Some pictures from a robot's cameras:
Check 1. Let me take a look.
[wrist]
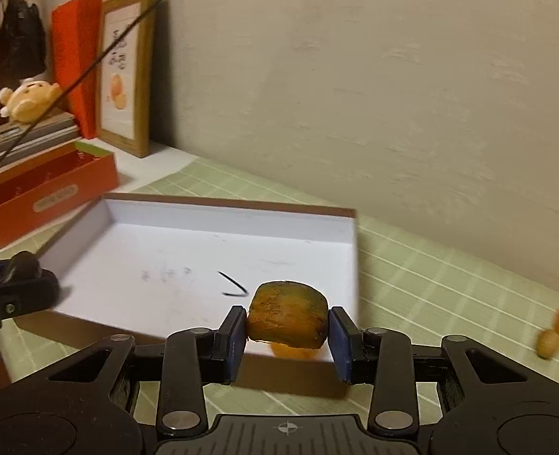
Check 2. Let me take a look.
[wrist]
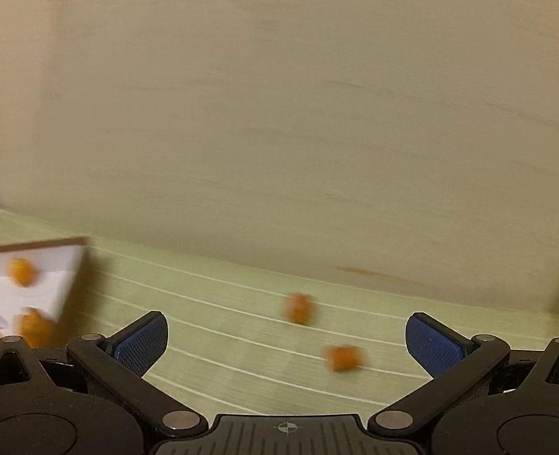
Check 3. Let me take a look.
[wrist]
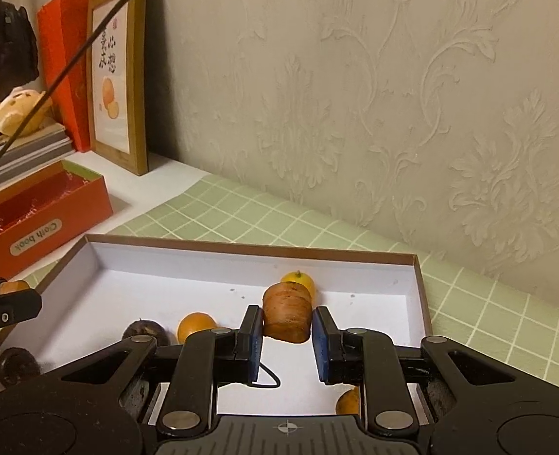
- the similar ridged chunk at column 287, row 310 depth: 13.3 cm
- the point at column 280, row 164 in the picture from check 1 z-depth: 56.7 cm
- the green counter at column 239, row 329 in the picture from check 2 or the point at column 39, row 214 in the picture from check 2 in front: the green counter at column 239, row 329 in the picture from check 2
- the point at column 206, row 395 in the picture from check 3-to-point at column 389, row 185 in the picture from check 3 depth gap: 31.7 cm
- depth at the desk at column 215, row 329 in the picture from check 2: 32.7 cm
